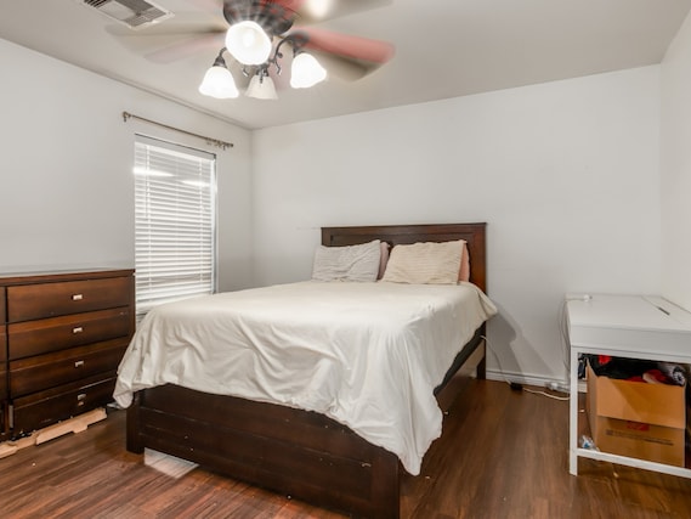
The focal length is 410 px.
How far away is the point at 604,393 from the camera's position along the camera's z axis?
75.8 inches

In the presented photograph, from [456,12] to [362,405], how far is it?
2.07 metres

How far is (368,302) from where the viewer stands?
2.25 metres

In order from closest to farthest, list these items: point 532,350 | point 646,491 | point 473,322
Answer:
point 646,491 → point 473,322 → point 532,350

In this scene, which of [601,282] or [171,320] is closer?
[171,320]

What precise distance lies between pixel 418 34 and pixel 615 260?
211 cm

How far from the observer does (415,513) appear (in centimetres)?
165

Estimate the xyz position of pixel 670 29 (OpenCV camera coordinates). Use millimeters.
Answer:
(1918, -1352, 2377)

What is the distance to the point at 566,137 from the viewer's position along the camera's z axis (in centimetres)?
309

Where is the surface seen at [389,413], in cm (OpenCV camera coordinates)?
(16, 56, 149)

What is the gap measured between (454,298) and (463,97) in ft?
6.19

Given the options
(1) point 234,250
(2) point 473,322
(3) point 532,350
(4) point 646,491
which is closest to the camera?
(4) point 646,491

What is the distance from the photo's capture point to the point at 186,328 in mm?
2001

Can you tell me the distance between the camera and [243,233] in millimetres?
4403

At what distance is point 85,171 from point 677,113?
12.8 ft

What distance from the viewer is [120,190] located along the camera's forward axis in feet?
10.4

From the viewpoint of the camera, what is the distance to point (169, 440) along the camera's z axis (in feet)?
6.73

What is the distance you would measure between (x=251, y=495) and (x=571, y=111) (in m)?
3.29

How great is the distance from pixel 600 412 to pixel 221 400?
1.80 m

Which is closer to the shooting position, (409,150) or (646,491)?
(646,491)

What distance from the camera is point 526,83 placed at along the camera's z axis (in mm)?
3155

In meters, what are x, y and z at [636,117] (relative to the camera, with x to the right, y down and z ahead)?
(2.08, -1.01, 2.88)
